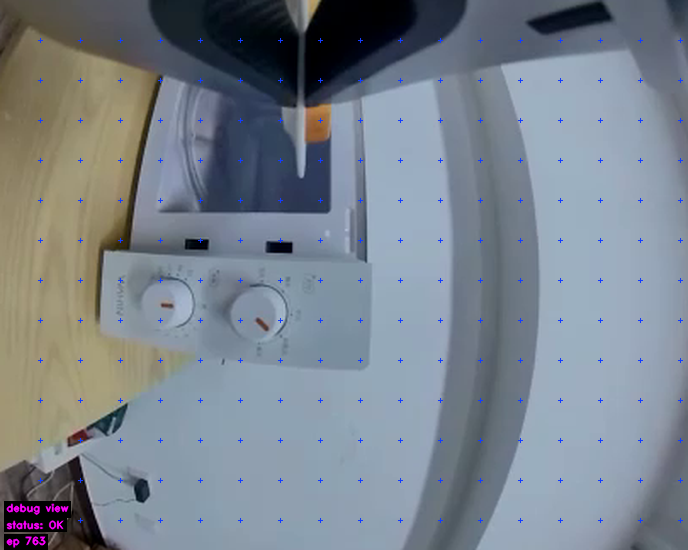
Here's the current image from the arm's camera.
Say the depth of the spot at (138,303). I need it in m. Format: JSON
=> {"answer_m": 0.181}
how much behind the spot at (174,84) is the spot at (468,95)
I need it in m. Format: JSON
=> {"answer_m": 0.539}
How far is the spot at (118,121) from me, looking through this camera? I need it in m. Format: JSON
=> {"answer_m": 0.175}
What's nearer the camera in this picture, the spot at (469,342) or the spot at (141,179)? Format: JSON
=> {"answer": "spot at (141,179)"}
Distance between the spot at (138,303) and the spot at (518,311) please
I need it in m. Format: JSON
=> {"answer_m": 0.823}
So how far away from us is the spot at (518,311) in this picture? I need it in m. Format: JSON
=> {"answer_m": 0.668}
